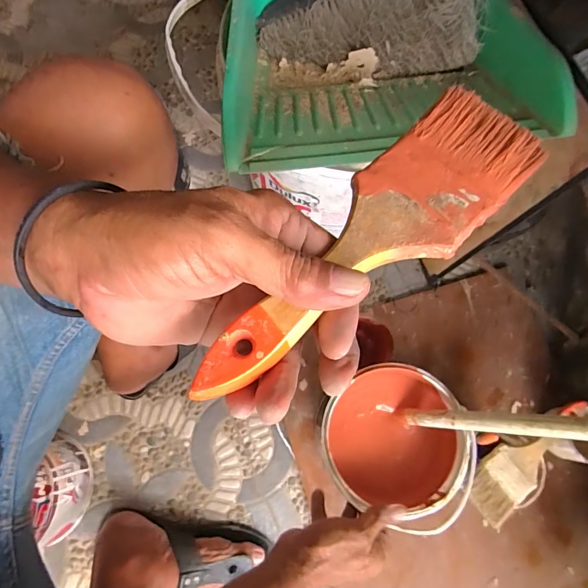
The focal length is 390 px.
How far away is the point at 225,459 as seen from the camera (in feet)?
2.149

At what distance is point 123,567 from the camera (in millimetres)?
501

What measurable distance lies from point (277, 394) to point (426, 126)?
0.157m

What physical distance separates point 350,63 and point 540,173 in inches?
10.28

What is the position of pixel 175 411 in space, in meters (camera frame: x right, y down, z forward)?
(-0.207, 0.205, 0.677)

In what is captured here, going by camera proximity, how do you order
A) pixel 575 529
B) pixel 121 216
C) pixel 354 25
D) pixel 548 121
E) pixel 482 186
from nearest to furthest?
pixel 121 216
pixel 482 186
pixel 548 121
pixel 354 25
pixel 575 529

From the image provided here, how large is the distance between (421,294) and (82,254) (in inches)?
26.06

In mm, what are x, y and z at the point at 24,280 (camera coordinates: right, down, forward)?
(-120, -6, 172)

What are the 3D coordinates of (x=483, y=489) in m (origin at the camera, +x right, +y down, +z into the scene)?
(0.240, 0.248, 0.493)

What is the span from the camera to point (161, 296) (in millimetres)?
159

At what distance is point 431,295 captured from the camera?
2.413 ft

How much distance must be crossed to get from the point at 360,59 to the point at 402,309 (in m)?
0.430

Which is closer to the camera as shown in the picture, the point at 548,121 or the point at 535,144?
the point at 535,144

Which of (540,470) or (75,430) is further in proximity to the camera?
(75,430)

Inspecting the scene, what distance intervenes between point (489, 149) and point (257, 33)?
0.405 metres

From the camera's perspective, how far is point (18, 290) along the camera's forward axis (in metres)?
0.320

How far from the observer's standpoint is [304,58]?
1.519 feet

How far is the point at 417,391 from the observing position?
55.2 cm

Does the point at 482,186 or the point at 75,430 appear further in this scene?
the point at 75,430

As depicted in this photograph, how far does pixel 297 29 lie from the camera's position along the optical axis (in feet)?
1.528

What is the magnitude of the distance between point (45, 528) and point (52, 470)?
0.072 m

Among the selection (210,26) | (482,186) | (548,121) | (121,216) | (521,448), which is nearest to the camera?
(121,216)

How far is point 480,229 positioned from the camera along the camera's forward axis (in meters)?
0.579
